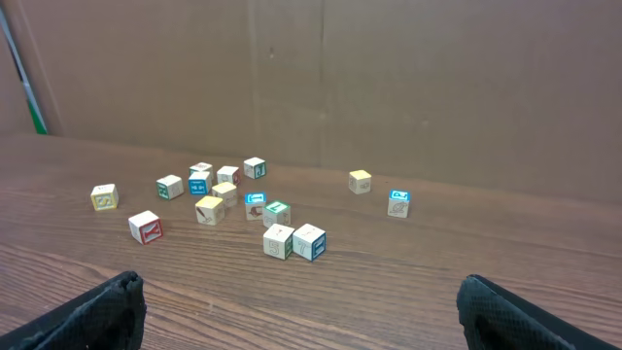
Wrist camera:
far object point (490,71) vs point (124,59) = point (124,59)
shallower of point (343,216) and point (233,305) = point (233,305)
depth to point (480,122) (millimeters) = 540
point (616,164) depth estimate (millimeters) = 504
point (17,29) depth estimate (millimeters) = 834
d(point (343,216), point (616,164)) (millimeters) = 450
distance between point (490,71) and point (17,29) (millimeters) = 1137
